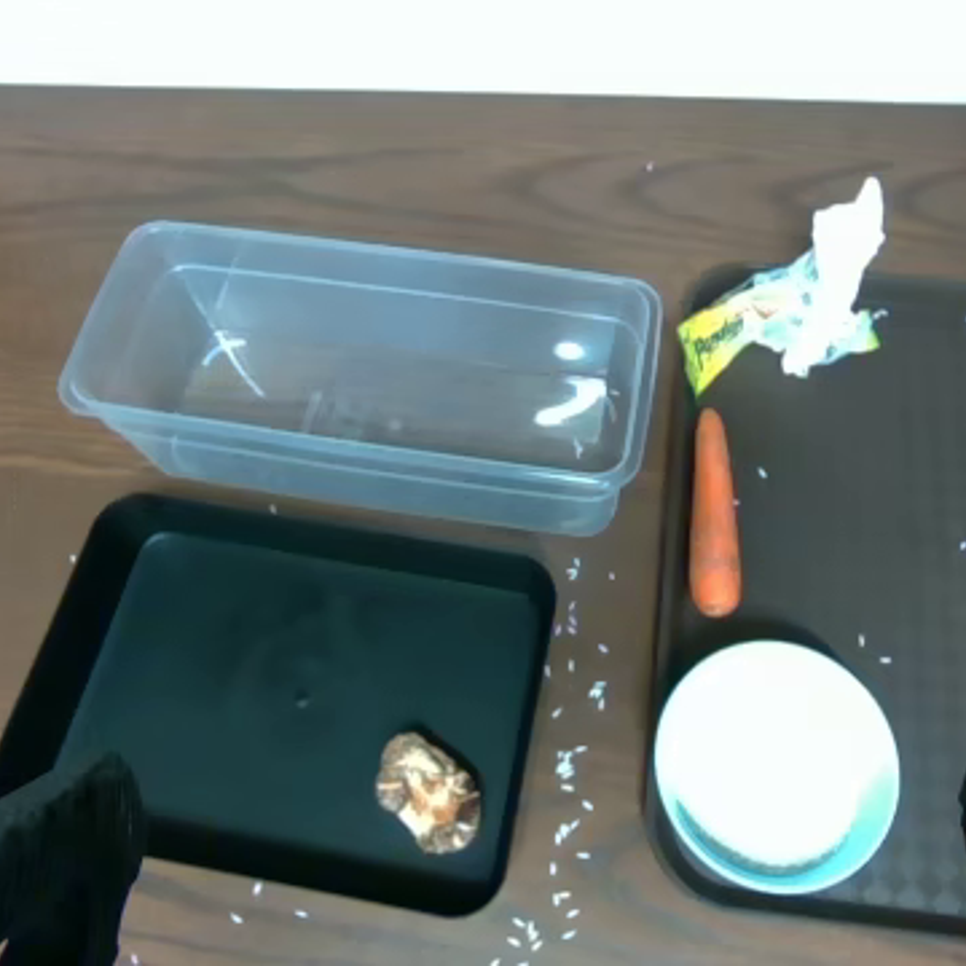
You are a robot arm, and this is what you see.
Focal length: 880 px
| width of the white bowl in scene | 4.7 inches. |
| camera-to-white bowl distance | 18.0 inches. |
